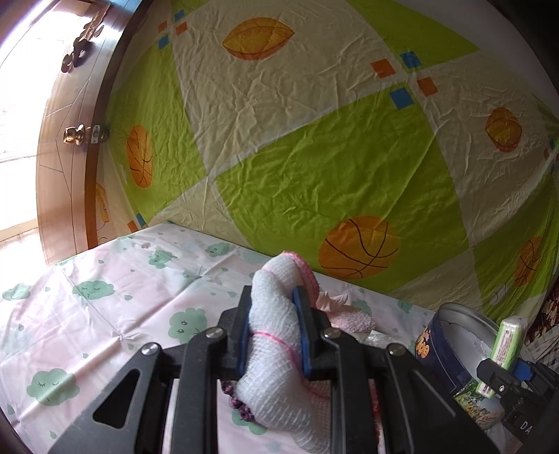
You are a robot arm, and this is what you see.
Give the 3D distance separating point [244, 170] and point [216, 295]. Report lengths in centimetres. -> 22.6cm
I'm checking: point [216, 295] further than 20cm from the camera? Return a boolean. -> True
20cm — is point [416, 99] closer than that to the camera? Return a boolean. -> False
Please identify which of point [211, 155] and point [147, 312] is nearest the camera. -> Point [147, 312]
depth from camera for point [227, 77]
Report lengths in centimetres. -> 32.6cm
does point [371, 195] exceed 80cm in distance from the camera
Return a boolean. -> False
